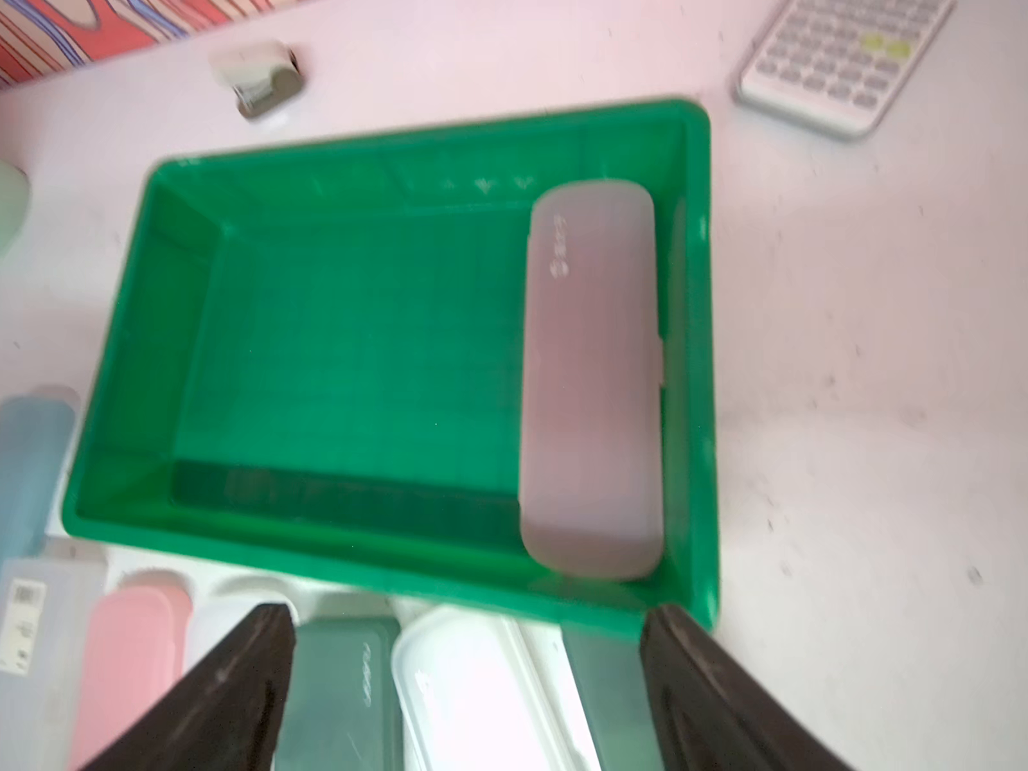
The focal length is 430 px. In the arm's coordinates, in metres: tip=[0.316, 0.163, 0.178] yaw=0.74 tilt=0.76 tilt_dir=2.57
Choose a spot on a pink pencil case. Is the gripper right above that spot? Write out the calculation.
Pink pencil case: at (138, 622)
Going straight down, the gripper lands at: (547, 563)
Offset right in the image ≈ -0.274 m
Offset up in the image ≈ -0.045 m
Image right, in the arm's axes = (cos(yaw), sin(yaw)) = (cos(0.74), sin(0.74)) = (0.738, 0.674)
Image up, in the arm's axes = (-sin(yaw), cos(yaw)) = (-0.674, 0.738)
Move = offset right * image right + offset up * image up = -0.274 * (0.738, 0.674) + (-0.045) * (-0.674, 0.738) = (-0.172, -0.218) m
Target = tip + move = (0.316, 0.163) + (-0.172, -0.218) = (0.144, -0.055) m
Length of the move = sqrt((-0.172)^2 + (-0.218)^2) = 0.278 m
Lined up (within 0.02 m)? 0.278 >= 0.02, so no
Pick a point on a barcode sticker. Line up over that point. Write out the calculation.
Barcode sticker: at (27, 598)
Going straight down, the gripper lands at: (547, 563)
Offset right in the image ≈ -0.367 m
Offset up in the image ≈ -0.034 m
Image right, in the arm's axes = (cos(yaw), sin(yaw)) = (cos(0.74), sin(0.74)) = (0.738, 0.674)
Image up, in the arm's axes = (-sin(yaw), cos(yaw)) = (-0.674, 0.738)
Move = offset right * image right + offset up * image up = -0.367 * (0.738, 0.674) + (-0.034) * (-0.674, 0.738) = (-0.248, -0.272) m
Target = tip + move = (0.316, 0.163) + (-0.248, -0.272) = (0.068, -0.109) m
Length of the move = sqrt((-0.248)^2 + (-0.272)^2) = 0.368 m
Lined up before moving (within 0.02 m)? 0.368 >= 0.02, so no
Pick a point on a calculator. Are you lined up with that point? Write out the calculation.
Calculator: at (836, 57)
Going straight down, the gripper lands at: (547, 563)
Offset right in the image ≈ 0.186 m
Offset up in the image ≈ 0.278 m
Image right, in the arm's axes = (cos(yaw), sin(yaw)) = (cos(0.74), sin(0.74)) = (0.738, 0.674)
Image up, in the arm's axes = (-sin(yaw), cos(yaw)) = (-0.674, 0.738)
Move = offset right * image right + offset up * image up = 0.186 * (0.738, 0.674) + 0.278 * (-0.674, 0.738) = (-0.050, 0.331) m
Target = tip + move = (0.316, 0.163) + (-0.050, 0.331) = (0.266, 0.494) m
Length of the move = sqrt((-0.050)^2 + 0.331^2) = 0.335 m
Lined up (within 0.02 m)? 0.335 >= 0.02, so no
